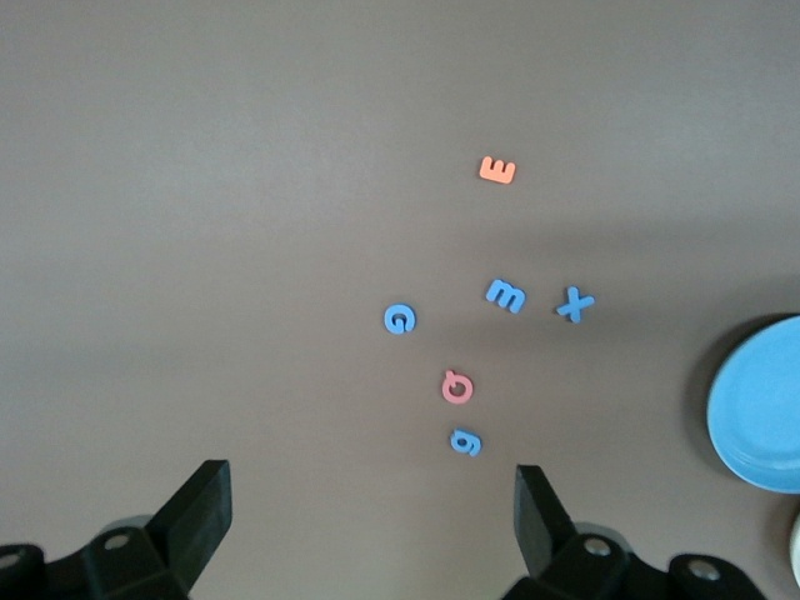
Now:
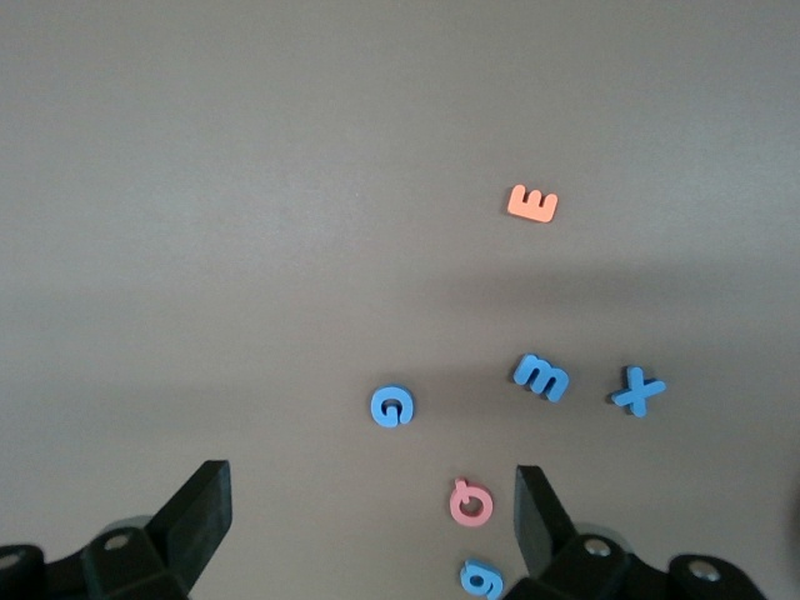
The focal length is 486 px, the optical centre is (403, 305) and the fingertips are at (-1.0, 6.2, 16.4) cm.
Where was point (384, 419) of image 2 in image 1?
[394, 328]
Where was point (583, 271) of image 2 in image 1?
[535, 219]
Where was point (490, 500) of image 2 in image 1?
[471, 385]
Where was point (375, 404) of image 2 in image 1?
[387, 317]
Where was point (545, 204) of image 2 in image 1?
[506, 170]
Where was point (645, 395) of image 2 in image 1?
[580, 307]
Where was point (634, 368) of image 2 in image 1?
[572, 287]
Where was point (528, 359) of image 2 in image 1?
[496, 282]
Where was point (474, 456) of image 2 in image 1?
[459, 354]
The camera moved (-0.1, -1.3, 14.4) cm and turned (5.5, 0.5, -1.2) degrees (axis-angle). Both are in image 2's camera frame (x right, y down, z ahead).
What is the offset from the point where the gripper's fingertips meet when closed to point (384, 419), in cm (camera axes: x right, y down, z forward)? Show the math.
Match in image 1: (394, 328)
Lens distortion: small
Corrected for the turn = (394, 328) rotated by (-5.5, -0.5, 1.2) degrees = (389, 375)
Shift in y = 375 - 419 = -44 px
Pixels from centre = 375 - 305 = 70 px
Depth = (focal length * move down - pixels from centre * move ahead) / shift = (486 * (-1.3) - 70 * 14.4) / (-44) = (-631.8 - 1008) / (-44) = -1639.8 / (-44) = 37.3 cm
Right of the camera = (x - centre x) * depth / focal length = (384 - 403) * 37.3 / 486 = -1.5 cm
Down from the camera = (y - centre y) * depth / focal length = (419 - 305) * 37.3 / 486 = 8.7 cm
Offset = (right, down, depth) - fingertips = (-1.5, 8.7, 37.3) - (-1.0, 6.2, 16.4) = (-0.5, 2.5, 20.9) cm
Would closing now pinch that exact spot? no
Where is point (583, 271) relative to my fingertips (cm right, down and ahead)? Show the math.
Match in image 1: (535, 219)
Lens distortion: small
Corrected for the turn = (535, 219) rotated by (-5.5, -0.5, 1.2) degrees = (530, 269)
Shift in x = 530 - 583 = -53 px
Pixels from centre = 530 - 403 = 127 px
Depth = (focal length * move right - pixels from centre * move ahead) / shift = (486 * (-0.1) - 127 * 14.4) / (-53) = (-48.6 - 1828.8) / (-53) = -1877.4 / (-53) = 35.4 cm
Right of the camera = (x - centre x) * depth / focal length = (583 - 403) * 35.4 / 486 = 13.1 cm
Down from the camera = (y - centre y) * depth / focal length = (271 - 305) * 35.4 / 486 = -2.5 cm
Offset = (right, down, depth) - fingertips = (13.1, -2.5, 35.4) - (-1.0, 6.2, 16.4) = (14.1, -8.7, 19.0) cm
Would closing now pinch that exact spot? no
